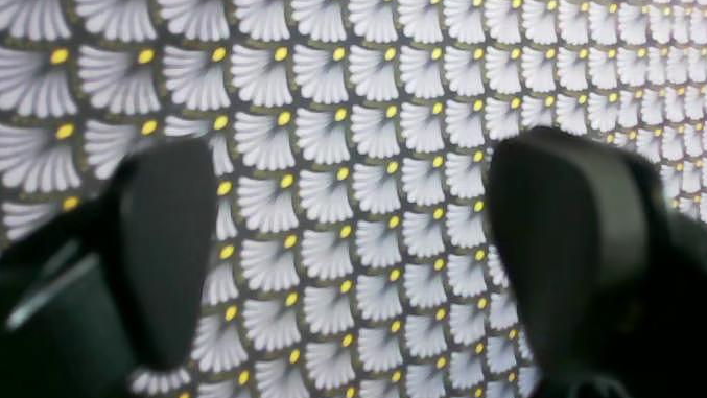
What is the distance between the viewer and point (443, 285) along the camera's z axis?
0.310m

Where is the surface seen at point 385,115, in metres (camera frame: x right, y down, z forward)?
(0.016, -0.041, 0.278)

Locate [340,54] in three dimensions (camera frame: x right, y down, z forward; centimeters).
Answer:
(-0.5, -6.7, 26.2)

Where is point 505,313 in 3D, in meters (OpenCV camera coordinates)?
(0.091, 0.068, 0.335)

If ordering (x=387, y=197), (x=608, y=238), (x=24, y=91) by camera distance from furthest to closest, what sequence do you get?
(x=387, y=197) > (x=24, y=91) > (x=608, y=238)

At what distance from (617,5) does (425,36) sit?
15.5cm

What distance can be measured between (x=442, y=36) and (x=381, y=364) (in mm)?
172

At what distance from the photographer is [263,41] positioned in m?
0.243

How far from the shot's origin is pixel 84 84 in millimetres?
212

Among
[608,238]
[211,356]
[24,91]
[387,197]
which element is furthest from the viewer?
[387,197]

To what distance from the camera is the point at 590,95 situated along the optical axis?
1.155ft

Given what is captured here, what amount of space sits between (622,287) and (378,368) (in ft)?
0.772

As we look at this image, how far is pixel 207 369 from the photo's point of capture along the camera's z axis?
0.815 feet

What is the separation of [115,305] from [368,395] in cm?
23.2

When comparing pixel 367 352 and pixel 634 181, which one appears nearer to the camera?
pixel 634 181

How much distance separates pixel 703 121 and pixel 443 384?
289mm

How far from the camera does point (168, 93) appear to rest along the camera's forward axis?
0.743 feet

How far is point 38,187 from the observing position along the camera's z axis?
209 millimetres

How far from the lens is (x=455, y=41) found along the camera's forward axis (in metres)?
0.295

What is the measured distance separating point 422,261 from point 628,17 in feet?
0.711

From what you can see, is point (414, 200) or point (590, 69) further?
point (590, 69)

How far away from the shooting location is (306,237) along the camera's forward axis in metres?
0.264

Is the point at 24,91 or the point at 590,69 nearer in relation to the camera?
the point at 24,91
